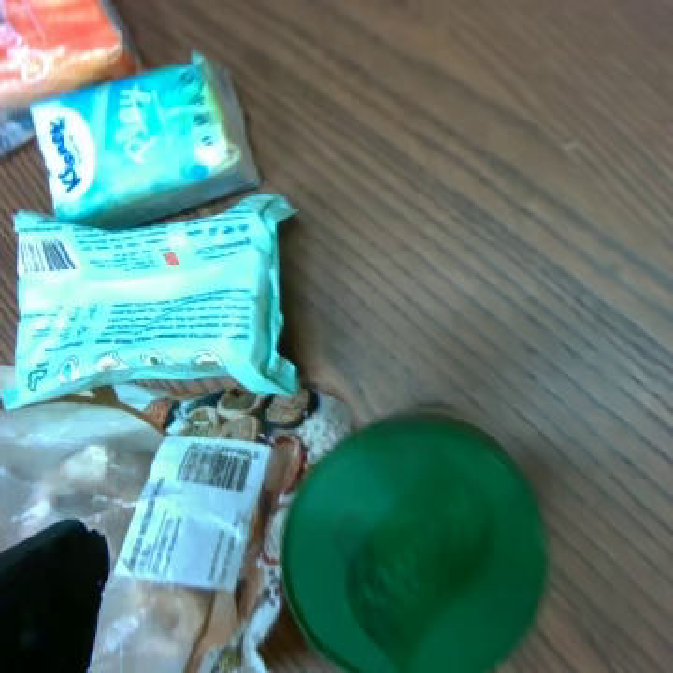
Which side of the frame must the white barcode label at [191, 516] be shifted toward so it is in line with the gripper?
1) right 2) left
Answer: 1
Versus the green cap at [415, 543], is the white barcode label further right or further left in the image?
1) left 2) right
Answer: 1
